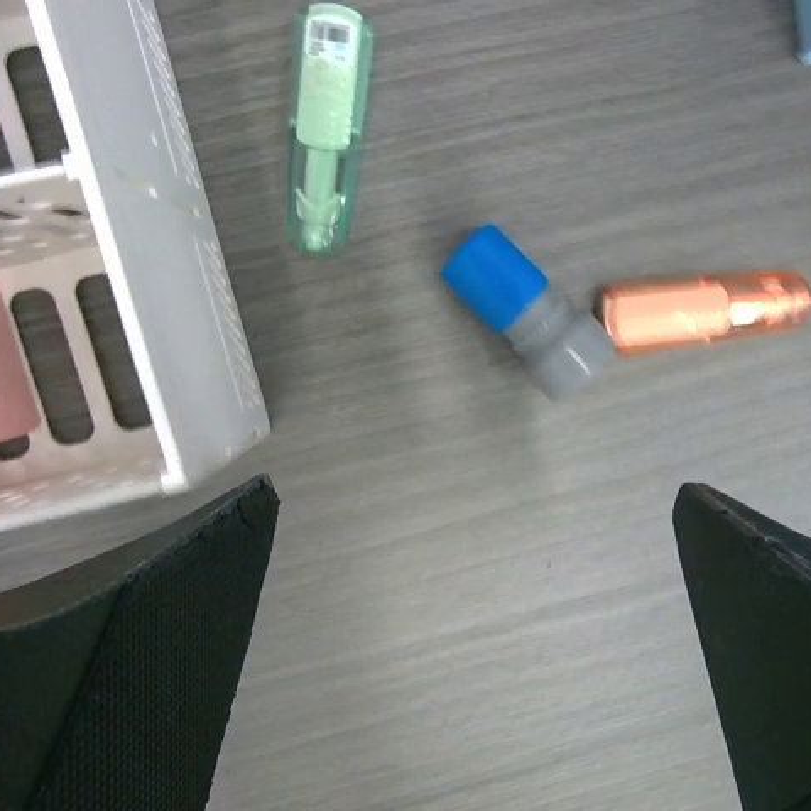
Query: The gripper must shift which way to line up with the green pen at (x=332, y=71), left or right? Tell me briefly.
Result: Left.
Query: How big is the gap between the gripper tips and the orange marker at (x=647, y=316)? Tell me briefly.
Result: 130 mm away.
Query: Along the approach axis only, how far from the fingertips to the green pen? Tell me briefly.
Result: Roughly 156 mm.
